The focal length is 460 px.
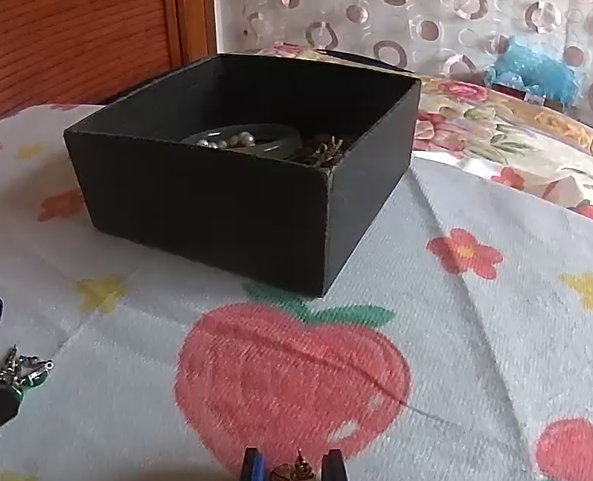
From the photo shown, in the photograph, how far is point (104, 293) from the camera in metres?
0.182

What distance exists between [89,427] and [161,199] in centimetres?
9.3

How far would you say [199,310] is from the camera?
17.2cm

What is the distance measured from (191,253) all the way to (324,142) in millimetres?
91

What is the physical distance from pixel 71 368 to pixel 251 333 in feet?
0.225

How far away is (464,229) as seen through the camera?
0.216m

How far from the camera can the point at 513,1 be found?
1562 millimetres

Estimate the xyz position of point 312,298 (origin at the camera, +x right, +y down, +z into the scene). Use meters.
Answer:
(0.006, 0.022, 0.177)

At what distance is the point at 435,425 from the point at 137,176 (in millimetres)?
146

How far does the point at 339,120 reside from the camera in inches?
10.04

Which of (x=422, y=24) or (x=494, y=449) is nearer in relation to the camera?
(x=494, y=449)

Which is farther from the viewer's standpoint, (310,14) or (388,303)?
(310,14)

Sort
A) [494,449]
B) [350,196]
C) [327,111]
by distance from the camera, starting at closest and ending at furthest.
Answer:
[494,449], [350,196], [327,111]

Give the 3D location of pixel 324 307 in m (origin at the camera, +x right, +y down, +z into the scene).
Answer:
(0.010, 0.025, 0.173)

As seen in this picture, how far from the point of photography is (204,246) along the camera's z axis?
7.38 inches

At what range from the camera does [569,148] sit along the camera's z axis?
0.998 m

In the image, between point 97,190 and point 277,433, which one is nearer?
point 277,433

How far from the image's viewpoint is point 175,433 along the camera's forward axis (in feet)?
0.426

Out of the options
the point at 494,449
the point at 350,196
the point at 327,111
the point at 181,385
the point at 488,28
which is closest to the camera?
the point at 494,449

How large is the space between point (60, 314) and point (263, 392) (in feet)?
0.314

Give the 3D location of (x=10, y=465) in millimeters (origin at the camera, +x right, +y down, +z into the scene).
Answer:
(-96, 68, 116)

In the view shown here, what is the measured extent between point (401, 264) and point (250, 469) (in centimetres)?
11.9

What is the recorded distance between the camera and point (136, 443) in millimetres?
126
